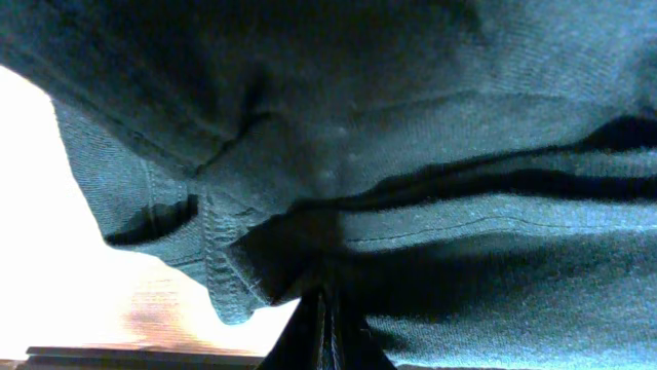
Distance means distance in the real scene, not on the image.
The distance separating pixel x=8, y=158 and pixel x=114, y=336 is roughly 0.210 m.
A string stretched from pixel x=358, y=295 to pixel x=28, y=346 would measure 0.354 m.
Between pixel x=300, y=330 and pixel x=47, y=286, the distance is 0.187 m.
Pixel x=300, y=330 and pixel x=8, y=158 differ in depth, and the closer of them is pixel x=300, y=330.
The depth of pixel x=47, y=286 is 0.179 m.
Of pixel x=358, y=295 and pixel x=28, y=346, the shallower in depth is pixel x=358, y=295.
